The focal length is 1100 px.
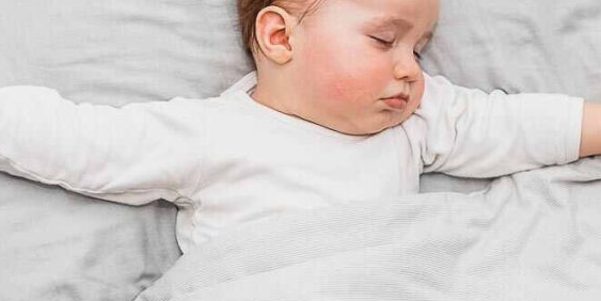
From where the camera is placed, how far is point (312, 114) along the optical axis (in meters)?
1.29

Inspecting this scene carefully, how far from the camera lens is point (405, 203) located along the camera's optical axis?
1197 mm

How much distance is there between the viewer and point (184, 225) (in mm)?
1296

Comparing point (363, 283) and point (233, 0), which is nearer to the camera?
point (363, 283)

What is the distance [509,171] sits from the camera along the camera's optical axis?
1.33 meters

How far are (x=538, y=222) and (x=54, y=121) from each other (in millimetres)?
549

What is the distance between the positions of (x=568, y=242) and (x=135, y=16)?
21.9 inches

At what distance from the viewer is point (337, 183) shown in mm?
1269

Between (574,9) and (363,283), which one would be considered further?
(574,9)

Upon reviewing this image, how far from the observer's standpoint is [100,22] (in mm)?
1269

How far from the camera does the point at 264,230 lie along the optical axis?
1169mm

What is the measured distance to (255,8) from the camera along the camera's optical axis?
129 centimetres

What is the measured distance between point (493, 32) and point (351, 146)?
0.23 meters

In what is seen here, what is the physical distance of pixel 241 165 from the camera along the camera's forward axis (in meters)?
1.25

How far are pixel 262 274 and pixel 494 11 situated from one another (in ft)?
1.48

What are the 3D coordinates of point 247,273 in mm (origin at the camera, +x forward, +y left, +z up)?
(1150, 55, -127)

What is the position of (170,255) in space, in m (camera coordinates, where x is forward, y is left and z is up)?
(1.31, 0.15, -0.12)

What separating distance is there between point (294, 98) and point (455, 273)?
0.29 meters

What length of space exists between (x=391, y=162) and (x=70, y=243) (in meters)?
0.37

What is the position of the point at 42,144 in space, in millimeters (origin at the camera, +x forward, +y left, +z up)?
(1180, 271, 7)
